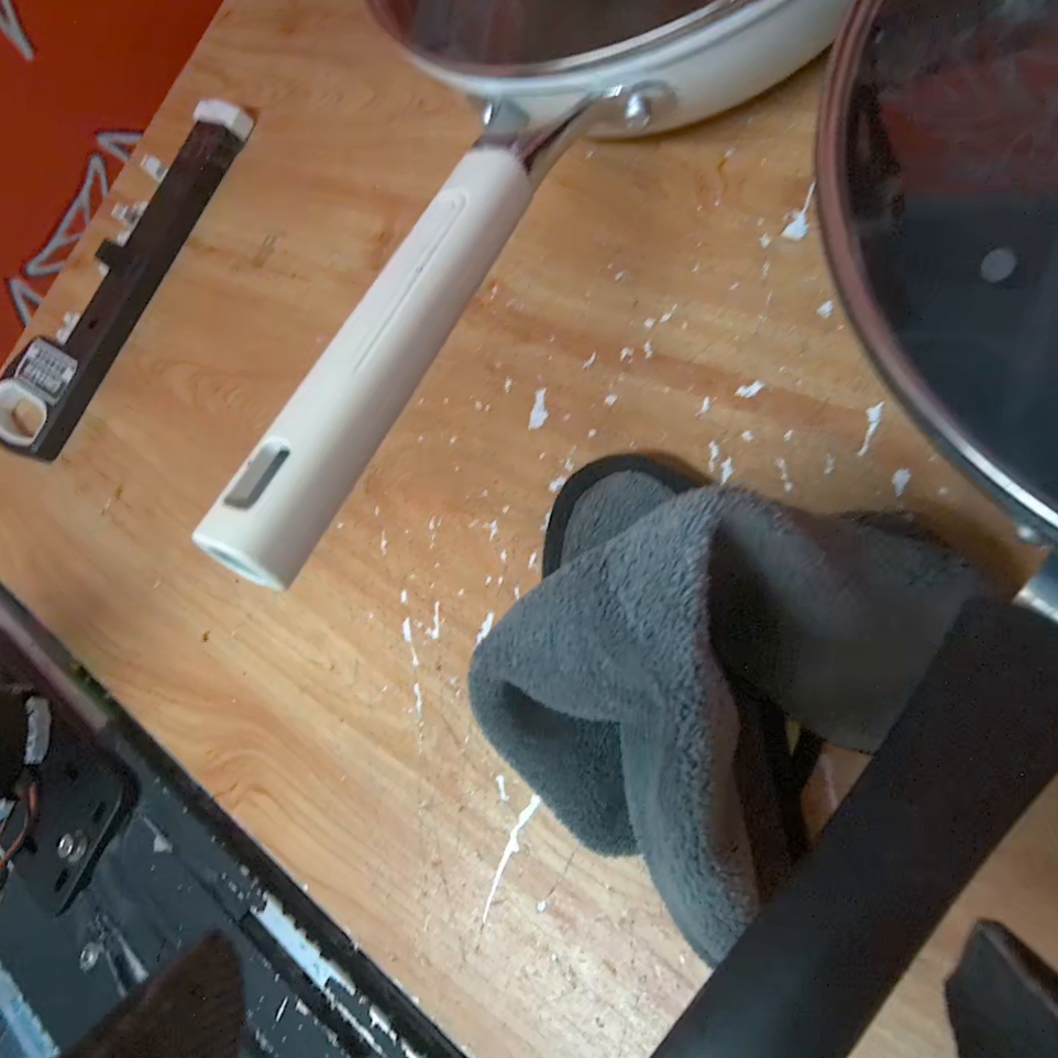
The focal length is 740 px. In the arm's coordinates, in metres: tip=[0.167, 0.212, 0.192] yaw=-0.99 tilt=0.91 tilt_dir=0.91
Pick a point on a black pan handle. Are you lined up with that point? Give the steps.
Black pan handle: at (848, 910)
Going straight down, the gripper lands at: (738, 928)
Offset right in the picture ≈ 0.024 m
Offset up in the picture ≈ 0.003 m
Picture right, in the arm's axes = (cos(yaw), sin(yaw)) = (cos(-0.99), sin(-0.99)) = (0.549, -0.836)
Picture up, in the arm's axes = (-sin(yaw), cos(yaw)) = (0.836, 0.549)
Move = offset right × picture right + offset up × picture up = 0.024 × (0.549, -0.836) + 0.003 × (0.836, 0.549) = (0.016, -0.018) m
New position = tip + move = (0.167, 0.212) + (0.016, -0.018) = (0.183, 0.194) m
Distance to move = √(0.016² + (-0.018)²) = 0.024 m
Lined up (within 0.02 m)? 0.024 ≥ 0.02, so no
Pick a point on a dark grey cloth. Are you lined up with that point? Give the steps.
Dark grey cloth: at (665, 645)
Going straight down, the gripper lands at: (738, 928)
Offset right in the picture ≈ -0.013 m
Offset up in the picture ≈ 0.057 m
Picture right, in the arm's axes = (cos(yaw), sin(yaw)) = (cos(-0.99), sin(-0.99)) = (0.549, -0.836)
Picture up, in the arm's axes = (-sin(yaw), cos(yaw)) = (0.836, 0.549)
Move = offset right × picture right + offset up × picture up = -0.013 × (0.549, -0.836) + 0.057 × (0.836, 0.549) = (0.041, 0.042) m
New position = tip + move = (0.167, 0.212) + (0.041, 0.042) = (0.208, 0.254) m
Distance to move = √(0.041² + 0.042²) = 0.059 m
Lined up (within 0.02 m)? 0.059 ≥ 0.02, so no
